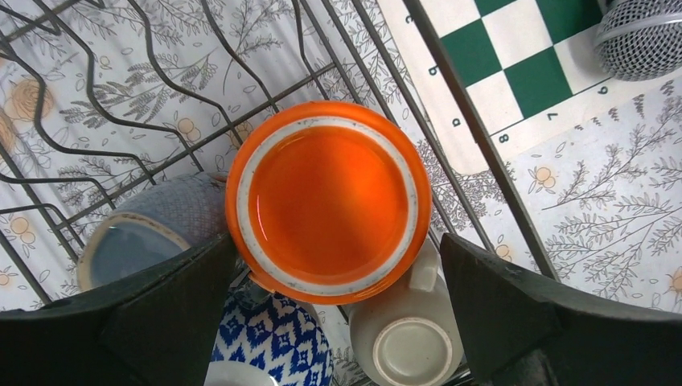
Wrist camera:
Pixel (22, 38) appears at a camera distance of 9 in.
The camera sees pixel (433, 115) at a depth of 9 in.
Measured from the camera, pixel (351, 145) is 5 in away.
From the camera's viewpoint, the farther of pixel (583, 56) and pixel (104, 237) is pixel (583, 56).
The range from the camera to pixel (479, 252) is 4 in.
